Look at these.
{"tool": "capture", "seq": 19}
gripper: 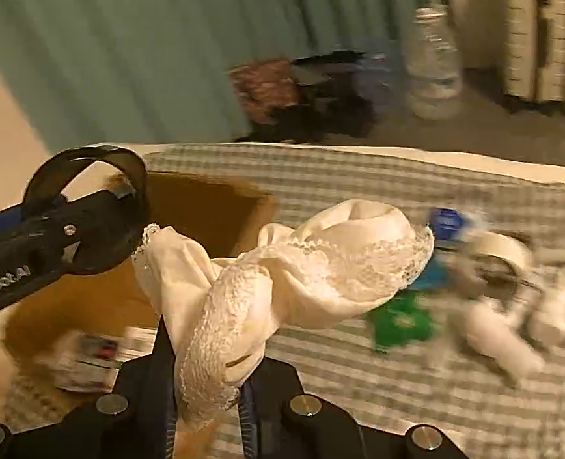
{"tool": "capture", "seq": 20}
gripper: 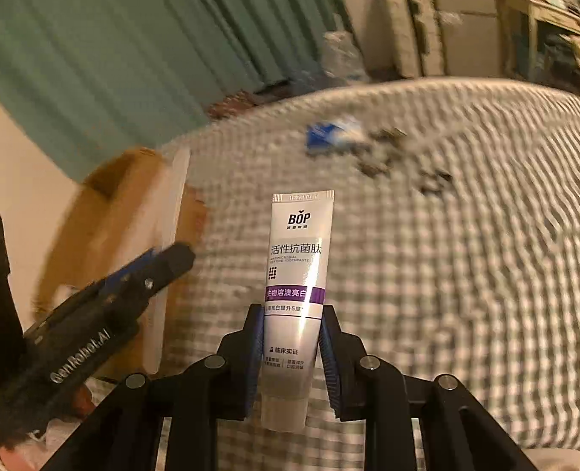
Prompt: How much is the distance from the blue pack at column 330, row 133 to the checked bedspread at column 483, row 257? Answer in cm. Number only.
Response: 25.4

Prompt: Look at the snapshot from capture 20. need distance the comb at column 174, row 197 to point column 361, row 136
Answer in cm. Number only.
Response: 25.5

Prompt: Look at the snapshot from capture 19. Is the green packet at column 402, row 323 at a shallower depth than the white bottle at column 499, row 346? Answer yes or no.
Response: no

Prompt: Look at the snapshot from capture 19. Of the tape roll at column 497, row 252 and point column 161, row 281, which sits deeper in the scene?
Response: tape roll at column 497, row 252

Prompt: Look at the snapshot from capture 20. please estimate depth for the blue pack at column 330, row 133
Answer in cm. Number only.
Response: 34.7

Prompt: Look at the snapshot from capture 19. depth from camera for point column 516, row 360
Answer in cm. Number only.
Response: 33.6

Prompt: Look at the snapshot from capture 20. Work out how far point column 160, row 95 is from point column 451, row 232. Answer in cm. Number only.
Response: 134.3

